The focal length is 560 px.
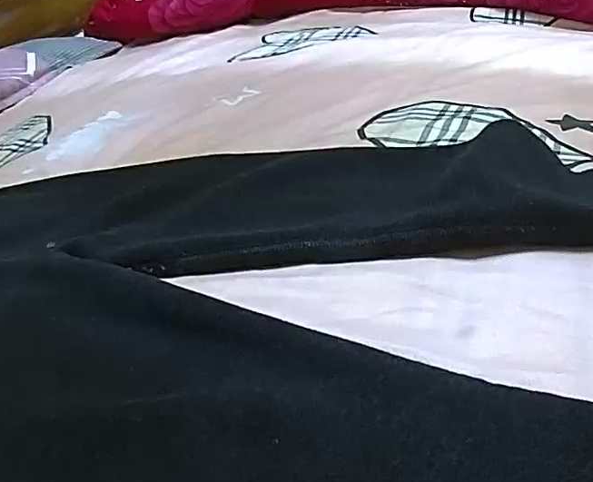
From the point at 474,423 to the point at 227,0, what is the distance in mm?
973

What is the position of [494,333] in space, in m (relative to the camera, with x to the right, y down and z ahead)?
(0.084, 0.037, 0.224)

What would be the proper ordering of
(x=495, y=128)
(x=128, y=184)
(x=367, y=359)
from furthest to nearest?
(x=128, y=184) → (x=495, y=128) → (x=367, y=359)

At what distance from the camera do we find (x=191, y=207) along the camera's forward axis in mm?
363

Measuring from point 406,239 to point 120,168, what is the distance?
0.908 feet

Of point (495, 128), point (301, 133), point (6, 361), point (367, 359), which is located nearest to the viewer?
point (367, 359)

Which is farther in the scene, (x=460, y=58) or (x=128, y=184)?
(x=460, y=58)

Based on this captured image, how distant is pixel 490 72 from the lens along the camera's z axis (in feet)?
1.826

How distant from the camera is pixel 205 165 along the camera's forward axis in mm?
415

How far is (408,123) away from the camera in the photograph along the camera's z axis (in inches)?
17.73

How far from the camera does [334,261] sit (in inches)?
11.46

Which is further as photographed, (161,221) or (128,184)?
(128,184)

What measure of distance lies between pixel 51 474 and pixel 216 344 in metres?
0.087

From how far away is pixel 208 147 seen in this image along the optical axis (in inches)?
19.00

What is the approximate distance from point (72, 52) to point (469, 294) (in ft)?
3.282

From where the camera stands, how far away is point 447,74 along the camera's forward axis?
1.839ft

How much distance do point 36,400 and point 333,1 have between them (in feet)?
2.903

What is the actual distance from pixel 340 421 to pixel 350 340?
55 mm

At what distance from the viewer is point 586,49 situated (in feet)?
2.032

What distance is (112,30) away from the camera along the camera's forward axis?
107.1cm

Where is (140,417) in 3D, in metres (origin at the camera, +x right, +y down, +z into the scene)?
(-0.061, 0.065, 0.201)

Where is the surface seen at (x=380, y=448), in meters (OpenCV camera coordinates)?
(0.027, 0.067, 0.170)
